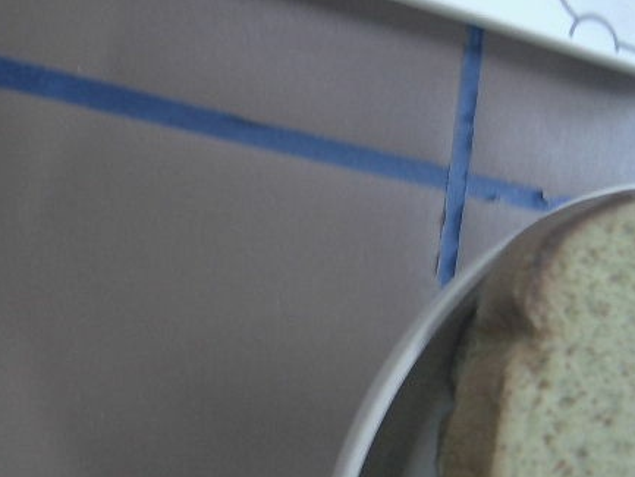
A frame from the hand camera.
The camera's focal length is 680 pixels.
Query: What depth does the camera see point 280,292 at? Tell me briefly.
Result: The estimated depth of point 280,292 from the camera is 0.281 meters.
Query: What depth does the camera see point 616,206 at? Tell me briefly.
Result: The estimated depth of point 616,206 from the camera is 0.165 meters.
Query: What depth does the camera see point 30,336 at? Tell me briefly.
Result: The estimated depth of point 30,336 from the camera is 0.239 meters.
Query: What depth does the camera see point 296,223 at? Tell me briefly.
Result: The estimated depth of point 296,223 from the camera is 0.284 meters.
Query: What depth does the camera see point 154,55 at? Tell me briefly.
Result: The estimated depth of point 154,55 from the camera is 0.255 meters.
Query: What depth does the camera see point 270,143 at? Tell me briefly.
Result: The estimated depth of point 270,143 from the camera is 0.277 meters.
